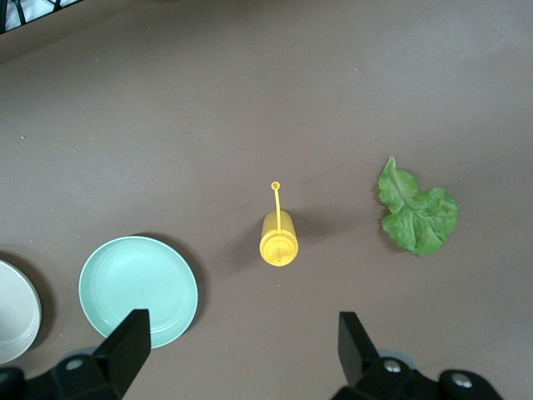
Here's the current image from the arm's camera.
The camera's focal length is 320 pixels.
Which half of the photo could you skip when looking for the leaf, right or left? left
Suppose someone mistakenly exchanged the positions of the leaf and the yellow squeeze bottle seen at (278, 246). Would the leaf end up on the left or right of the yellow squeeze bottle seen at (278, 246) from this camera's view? left
